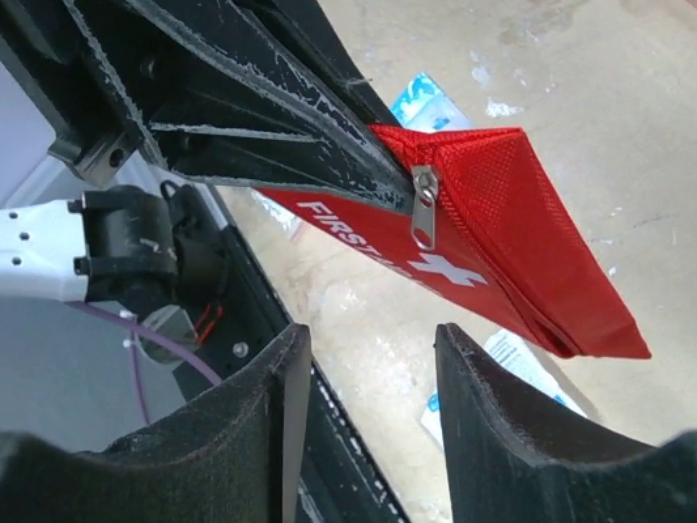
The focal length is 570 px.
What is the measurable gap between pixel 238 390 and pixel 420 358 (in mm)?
359

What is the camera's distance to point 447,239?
16.2cm

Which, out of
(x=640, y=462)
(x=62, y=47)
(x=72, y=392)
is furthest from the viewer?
(x=72, y=392)

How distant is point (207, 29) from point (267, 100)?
2.7 centimetres

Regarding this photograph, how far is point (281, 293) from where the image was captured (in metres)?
0.518

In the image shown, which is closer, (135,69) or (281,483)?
(281,483)

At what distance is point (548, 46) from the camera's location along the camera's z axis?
440 millimetres

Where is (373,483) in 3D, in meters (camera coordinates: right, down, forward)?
(0.020, 0.174, 0.440)

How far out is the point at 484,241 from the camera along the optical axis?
15.4 cm

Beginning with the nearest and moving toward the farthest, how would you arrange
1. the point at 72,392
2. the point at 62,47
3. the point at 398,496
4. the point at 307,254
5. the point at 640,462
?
the point at 640,462
the point at 62,47
the point at 398,496
the point at 307,254
the point at 72,392

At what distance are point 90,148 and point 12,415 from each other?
0.607 m

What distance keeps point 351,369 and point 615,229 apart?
0.231 meters

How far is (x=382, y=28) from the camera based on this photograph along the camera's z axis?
1.699 feet

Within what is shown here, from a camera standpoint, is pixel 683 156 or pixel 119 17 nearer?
pixel 119 17

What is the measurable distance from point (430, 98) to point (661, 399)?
28.9cm

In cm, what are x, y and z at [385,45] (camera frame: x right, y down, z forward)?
(3.3, -19.4, 51.3)

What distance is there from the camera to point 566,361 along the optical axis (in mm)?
391

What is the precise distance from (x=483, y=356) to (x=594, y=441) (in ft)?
0.147

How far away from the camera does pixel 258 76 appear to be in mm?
137

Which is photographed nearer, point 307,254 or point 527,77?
point 527,77

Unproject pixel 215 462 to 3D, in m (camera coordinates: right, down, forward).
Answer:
(-0.015, 0.022, 0.063)

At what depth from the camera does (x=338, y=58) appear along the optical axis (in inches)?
5.91

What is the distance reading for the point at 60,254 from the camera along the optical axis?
15.74 inches
